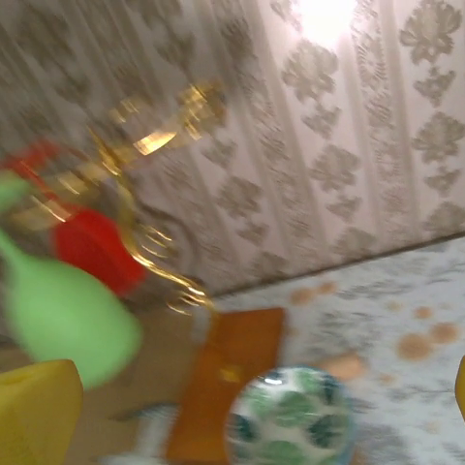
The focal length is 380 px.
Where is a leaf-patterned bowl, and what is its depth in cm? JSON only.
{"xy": [291, 417], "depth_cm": 40.4}
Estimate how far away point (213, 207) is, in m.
0.556
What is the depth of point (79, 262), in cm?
40.7
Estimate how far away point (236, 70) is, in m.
0.450
